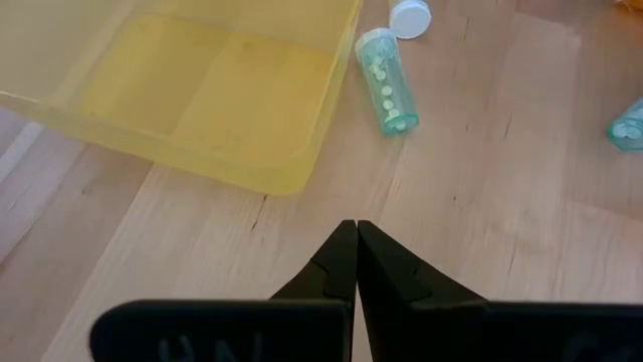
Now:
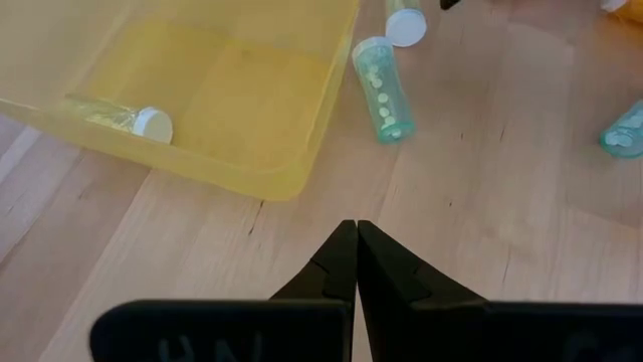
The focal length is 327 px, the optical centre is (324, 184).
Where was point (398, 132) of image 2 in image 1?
[402, 124]
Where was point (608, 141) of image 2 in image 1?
[616, 133]
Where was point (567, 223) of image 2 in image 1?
[573, 217]
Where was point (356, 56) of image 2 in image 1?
[359, 48]
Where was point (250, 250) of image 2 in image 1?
[254, 245]
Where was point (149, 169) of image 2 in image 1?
[151, 163]
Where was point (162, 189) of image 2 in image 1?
[164, 184]
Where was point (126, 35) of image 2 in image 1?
[126, 29]
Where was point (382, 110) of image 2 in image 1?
[386, 102]
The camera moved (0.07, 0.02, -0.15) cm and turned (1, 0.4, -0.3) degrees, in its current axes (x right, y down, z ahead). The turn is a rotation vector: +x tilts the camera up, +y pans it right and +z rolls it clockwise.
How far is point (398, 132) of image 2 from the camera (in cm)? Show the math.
Same point in image 1: (402, 124)
Lens distortion: small
Corrected for the turn = (402, 124) rotated by (-1, -0.4, 0.3) degrees = (400, 130)
Parallax in x = 400 − 398 = 2 px, too small to triangulate
Depth ≈ 20.6 cm
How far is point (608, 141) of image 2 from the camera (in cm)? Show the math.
Same point in image 1: (616, 133)
Lens distortion: small
Corrected for the turn = (616, 133) rotated by (-1, -0.4, 0.3) degrees = (611, 141)
Parallax in x = 611 − 608 = 3 px, too small to triangulate
Depth ≈ 20.5 cm
